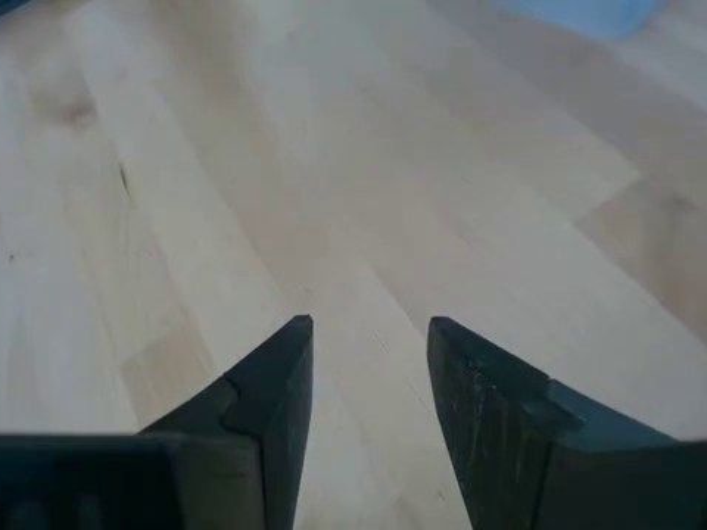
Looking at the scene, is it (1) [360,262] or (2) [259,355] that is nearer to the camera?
(2) [259,355]

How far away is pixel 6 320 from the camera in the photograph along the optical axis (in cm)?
27.5

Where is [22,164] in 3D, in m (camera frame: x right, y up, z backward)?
(-0.245, 0.075, -0.335)

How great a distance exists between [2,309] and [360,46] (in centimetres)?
28.7

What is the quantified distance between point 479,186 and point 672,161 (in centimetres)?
9.5

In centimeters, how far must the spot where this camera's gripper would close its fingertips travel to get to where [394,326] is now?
12.3

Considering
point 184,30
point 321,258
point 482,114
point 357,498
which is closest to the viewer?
point 357,498

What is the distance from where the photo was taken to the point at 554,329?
0.22 metres

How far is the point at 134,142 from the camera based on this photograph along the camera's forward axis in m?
0.32

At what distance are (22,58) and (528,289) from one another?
0.45 metres

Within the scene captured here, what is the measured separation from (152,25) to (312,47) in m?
0.15

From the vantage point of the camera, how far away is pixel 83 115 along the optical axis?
347 millimetres

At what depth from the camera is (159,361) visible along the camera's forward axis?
245mm

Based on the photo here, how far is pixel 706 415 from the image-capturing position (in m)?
0.19

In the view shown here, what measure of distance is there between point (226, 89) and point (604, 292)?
269 mm

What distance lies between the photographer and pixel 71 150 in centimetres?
33.2

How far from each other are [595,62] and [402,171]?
0.430ft

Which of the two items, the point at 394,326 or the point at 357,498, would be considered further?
the point at 394,326

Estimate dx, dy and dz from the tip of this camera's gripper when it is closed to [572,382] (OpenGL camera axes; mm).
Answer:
(88, -32, -97)

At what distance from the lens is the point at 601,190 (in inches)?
9.61

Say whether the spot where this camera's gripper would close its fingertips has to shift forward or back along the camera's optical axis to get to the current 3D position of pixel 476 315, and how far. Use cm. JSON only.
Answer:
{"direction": "forward", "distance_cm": 11.7}

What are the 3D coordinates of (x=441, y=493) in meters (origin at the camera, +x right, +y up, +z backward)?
(0.036, -0.094, -0.196)

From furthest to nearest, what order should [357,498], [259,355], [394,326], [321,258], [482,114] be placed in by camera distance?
1. [482,114]
2. [321,258]
3. [394,326]
4. [357,498]
5. [259,355]

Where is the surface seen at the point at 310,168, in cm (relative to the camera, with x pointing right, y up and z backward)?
(-2.7, 5.8, -28.4)

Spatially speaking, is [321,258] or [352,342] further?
[321,258]

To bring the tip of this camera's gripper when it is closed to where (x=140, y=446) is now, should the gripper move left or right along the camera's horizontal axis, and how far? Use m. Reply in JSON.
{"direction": "left", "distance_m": 0.020}

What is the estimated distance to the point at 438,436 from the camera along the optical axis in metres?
0.21
